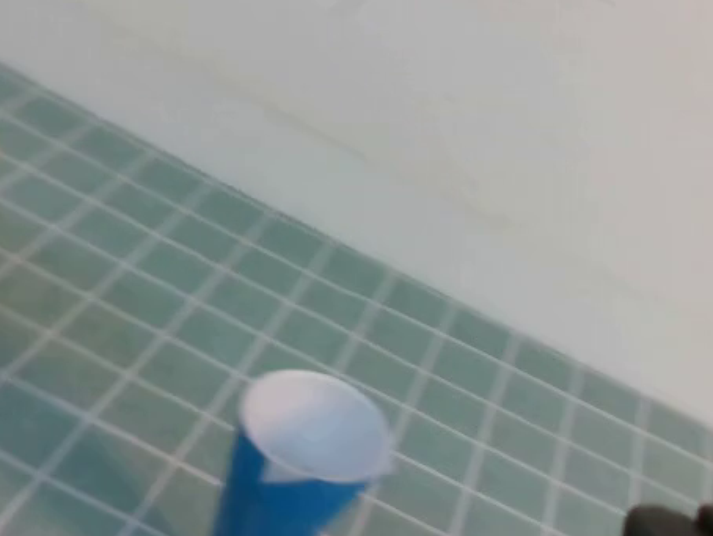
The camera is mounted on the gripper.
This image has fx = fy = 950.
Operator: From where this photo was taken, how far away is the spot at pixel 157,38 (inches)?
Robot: ~23.4 in
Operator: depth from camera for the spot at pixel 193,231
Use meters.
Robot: ~0.571 m
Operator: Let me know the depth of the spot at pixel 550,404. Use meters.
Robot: ~0.573 m
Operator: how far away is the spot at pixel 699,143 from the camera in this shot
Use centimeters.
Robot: ~53.0 cm
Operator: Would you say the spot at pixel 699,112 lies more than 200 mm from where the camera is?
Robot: Yes
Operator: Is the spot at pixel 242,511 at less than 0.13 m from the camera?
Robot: No
